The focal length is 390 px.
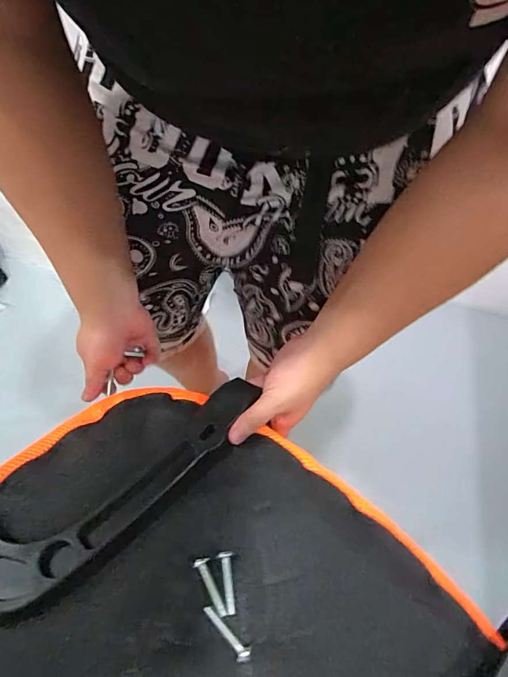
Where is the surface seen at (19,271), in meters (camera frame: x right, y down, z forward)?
(-0.678, -0.194, 1.133)

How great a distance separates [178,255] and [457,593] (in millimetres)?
380

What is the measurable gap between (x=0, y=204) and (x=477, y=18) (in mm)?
1268

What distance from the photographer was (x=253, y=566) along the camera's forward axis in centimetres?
28.3

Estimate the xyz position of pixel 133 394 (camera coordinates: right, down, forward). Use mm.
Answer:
(-114, 52, 369)

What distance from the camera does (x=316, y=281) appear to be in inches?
15.80

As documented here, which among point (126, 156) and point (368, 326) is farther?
point (126, 156)

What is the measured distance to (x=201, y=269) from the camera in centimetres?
46.8

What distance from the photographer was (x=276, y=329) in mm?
470

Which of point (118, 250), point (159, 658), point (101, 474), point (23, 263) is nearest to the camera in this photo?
point (159, 658)

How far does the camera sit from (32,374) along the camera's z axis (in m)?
1.086

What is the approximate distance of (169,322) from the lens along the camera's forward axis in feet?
1.620

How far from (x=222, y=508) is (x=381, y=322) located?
7.52 inches

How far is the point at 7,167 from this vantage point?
0.284 m

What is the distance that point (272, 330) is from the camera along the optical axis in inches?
18.81

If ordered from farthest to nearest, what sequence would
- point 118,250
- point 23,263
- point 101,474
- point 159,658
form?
point 23,263 > point 118,250 > point 101,474 > point 159,658

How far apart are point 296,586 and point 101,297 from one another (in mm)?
281

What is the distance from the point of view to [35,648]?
0.813 ft

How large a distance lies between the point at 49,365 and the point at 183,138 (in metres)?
0.976

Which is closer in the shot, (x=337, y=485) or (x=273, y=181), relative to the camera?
(x=337, y=485)

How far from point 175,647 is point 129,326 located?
0.260 meters

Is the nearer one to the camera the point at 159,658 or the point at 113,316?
the point at 159,658

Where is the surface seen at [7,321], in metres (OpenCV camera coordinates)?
(-0.678, -0.047, 1.076)
